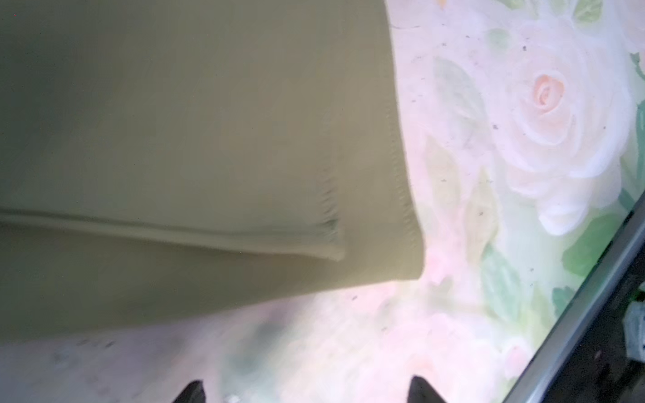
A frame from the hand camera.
how much behind the surface at 175,375 is the metal rail at 634,220 11.3 centimetres.
Estimate depth: the surface at 186,243. 12.8 centimetres.
farther from camera: the surface at 27,292 or the surface at 418,50? The surface at 418,50.
Which one's nearer, the surface at 420,142 or the surface at 338,258? The surface at 338,258.
At what distance from the camera does the surface at 473,323 appear? 18.3 centimetres.
